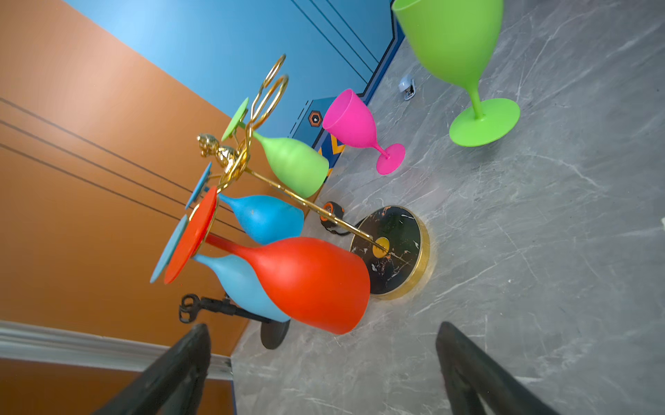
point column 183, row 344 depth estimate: 0.08 m.
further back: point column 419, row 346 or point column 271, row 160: Point column 271, row 160.
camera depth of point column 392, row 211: 0.42 m.
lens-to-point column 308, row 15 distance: 0.62 m.
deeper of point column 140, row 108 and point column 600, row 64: Point column 140, row 108.
